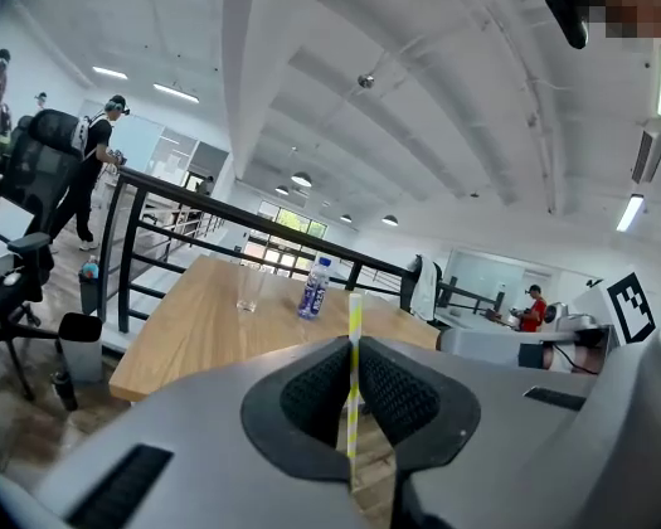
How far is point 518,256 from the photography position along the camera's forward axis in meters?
3.809

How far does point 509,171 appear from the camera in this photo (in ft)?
9.364

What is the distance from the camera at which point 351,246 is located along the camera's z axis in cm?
747.6

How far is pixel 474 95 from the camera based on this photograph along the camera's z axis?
173.7 cm

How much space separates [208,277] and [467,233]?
6395 mm

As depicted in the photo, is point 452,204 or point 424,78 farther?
point 452,204

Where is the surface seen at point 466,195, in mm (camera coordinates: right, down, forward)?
(4174, -2085, 4755)

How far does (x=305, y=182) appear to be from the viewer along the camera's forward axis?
456.6cm

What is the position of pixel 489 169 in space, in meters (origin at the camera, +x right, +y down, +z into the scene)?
(3.515, -2.093, 3.075)

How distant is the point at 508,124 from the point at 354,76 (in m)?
2.833

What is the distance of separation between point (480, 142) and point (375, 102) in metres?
2.263

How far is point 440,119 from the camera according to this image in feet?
8.529

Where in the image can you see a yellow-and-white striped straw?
[353,314]

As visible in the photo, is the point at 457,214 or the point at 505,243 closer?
the point at 505,243

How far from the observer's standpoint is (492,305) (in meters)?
3.823

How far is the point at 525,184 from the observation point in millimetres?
2852

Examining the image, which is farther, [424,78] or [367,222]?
[367,222]

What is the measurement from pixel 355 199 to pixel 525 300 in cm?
679.4
